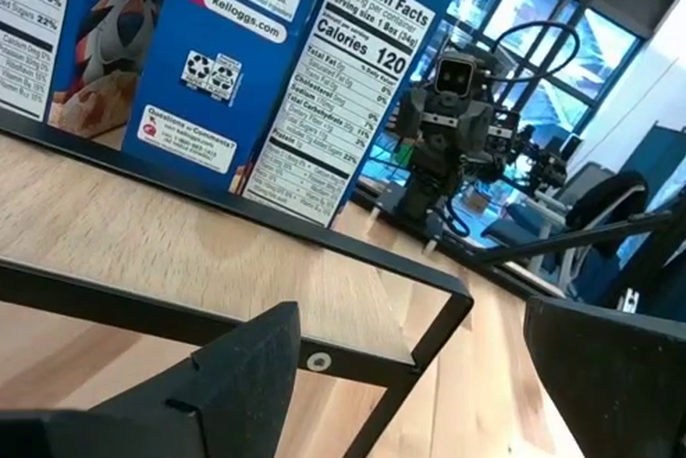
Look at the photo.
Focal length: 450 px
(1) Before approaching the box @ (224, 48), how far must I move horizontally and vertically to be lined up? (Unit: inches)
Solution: left: 2.4 / up: 2.6
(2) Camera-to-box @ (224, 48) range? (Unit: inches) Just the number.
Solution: 6.2
